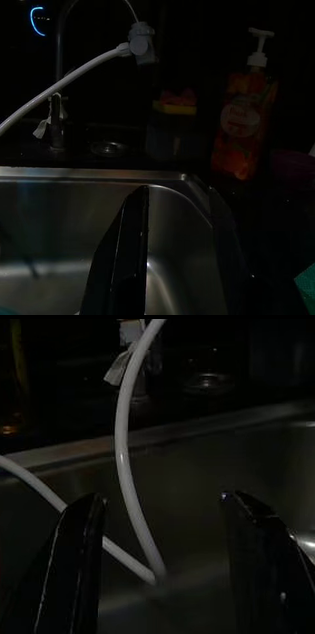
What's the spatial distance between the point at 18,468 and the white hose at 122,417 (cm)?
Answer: distance from the point at 18,468 to the white hose at 122,417 is roughly 13.2 cm
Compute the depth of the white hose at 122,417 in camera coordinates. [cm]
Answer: Looking through the camera, the white hose at 122,417 is about 35.8 cm away.
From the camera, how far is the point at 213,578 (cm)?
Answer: The photo places the point at 213,578 at a depth of 55.8 cm.
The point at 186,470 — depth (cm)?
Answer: The point at 186,470 appears at a camera distance of 51.7 cm.
